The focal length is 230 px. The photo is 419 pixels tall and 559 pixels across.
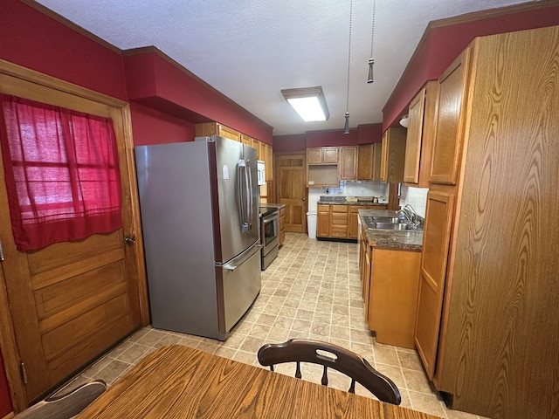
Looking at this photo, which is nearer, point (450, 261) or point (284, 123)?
point (450, 261)

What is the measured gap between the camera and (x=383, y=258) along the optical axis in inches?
77.0

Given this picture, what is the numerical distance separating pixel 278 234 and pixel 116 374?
2999 mm

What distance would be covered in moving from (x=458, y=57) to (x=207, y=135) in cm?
257

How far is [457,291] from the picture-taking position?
4.43ft

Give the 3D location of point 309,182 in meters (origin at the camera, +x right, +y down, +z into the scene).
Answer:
(0.75, -0.68, 5.67)

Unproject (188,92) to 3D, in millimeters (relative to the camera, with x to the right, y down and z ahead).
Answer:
(-945, -1208, 2375)

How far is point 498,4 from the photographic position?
149 centimetres

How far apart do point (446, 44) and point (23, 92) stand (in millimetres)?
2833

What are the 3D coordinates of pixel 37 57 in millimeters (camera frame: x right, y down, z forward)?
(-1539, -971, 1461)

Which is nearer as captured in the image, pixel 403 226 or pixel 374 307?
pixel 374 307

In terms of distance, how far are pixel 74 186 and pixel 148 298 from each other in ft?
4.12

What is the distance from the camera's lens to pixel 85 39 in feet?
5.60

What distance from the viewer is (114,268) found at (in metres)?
2.03

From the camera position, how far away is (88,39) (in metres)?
1.73

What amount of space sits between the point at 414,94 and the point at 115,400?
109 inches

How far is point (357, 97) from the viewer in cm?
317

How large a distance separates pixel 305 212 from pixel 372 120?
2.61 metres

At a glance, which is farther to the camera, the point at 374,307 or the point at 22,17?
the point at 374,307

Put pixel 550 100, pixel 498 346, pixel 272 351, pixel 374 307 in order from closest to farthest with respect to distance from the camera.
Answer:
pixel 272 351 → pixel 550 100 → pixel 498 346 → pixel 374 307

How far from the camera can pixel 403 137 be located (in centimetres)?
342

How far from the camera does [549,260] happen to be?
1.19 metres

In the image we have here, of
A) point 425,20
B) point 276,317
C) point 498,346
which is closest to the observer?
point 498,346
